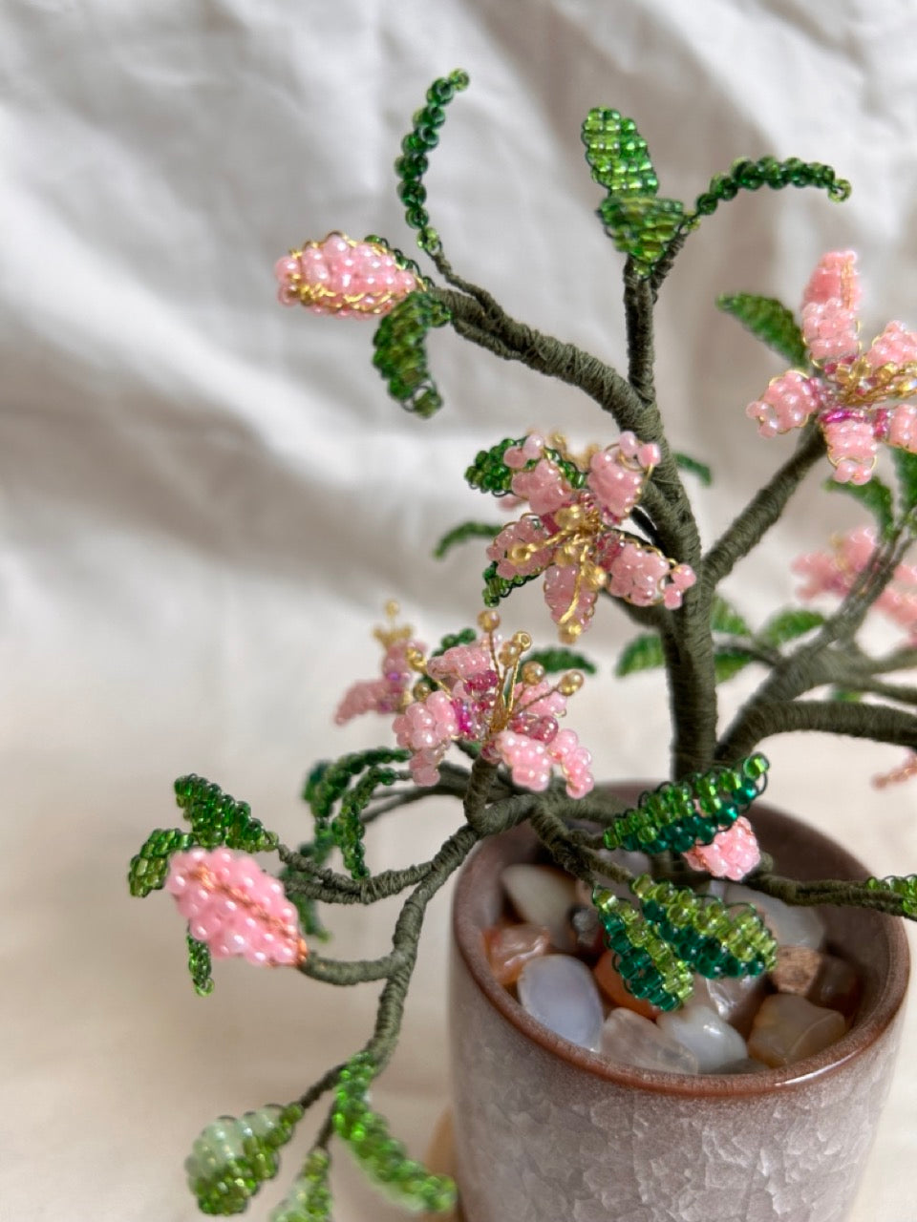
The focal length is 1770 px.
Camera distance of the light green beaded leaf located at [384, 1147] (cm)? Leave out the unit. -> 20.9
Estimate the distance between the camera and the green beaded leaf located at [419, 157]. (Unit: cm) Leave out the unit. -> 23.1
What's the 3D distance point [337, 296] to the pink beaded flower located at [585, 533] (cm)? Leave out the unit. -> 4.4
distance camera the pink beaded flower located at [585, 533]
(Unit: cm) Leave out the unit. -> 23.0
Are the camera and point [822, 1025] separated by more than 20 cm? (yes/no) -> yes
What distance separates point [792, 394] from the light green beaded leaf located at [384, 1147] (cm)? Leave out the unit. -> 11.1
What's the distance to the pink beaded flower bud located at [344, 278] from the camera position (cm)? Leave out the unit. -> 21.6
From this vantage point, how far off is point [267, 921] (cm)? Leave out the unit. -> 21.6
